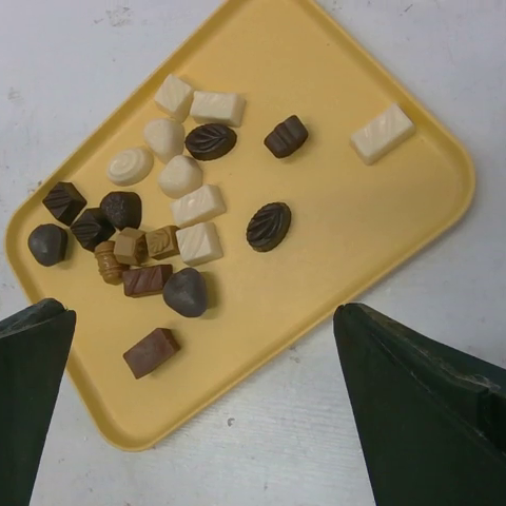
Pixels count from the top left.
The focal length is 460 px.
[request] If the cream cube located at 389,129 were knocked straight sideways toward the closer of the photo's left and right edges, which edge would it head for, left or right?
[reply] right
[request] Is the cream cube located at 389,129 closer to the image's left edge than to its right edge?
[reply] no
